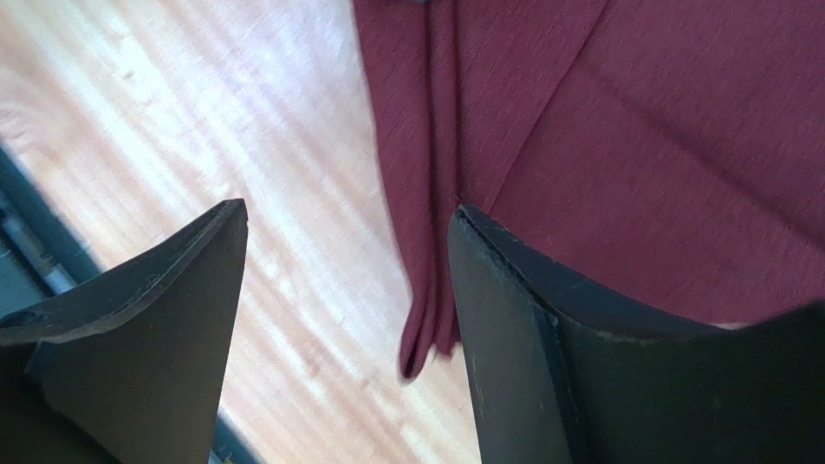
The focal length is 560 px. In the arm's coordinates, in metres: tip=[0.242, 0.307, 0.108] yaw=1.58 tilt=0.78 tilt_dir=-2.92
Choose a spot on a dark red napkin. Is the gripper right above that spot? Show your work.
Dark red napkin: pixel (640, 79)
Where the gripper would land: (391, 164)
Offset right in the image ≈ 0.095 m
Offset up in the image ≈ 0.034 m
Image right, in the arm's axes = (cos(yaw), sin(yaw)) = (cos(1.58), sin(1.58)) = (-0.009, 1.000)
Image up, in the arm's axes = (-sin(yaw), cos(yaw)) = (-1.000, -0.009)
Move = offset right * image right + offset up * image up = 0.095 * (-0.009, 1.000) + 0.034 * (-1.000, -0.009) = (-0.035, 0.095) m
Target = tip + move = (0.242, 0.307) + (-0.035, 0.095) = (0.207, 0.402) m
Distance to move = sqrt((-0.035)^2 + 0.095^2) = 0.101 m
Lined up (within 0.02 m)? 0.101 >= 0.02, so no
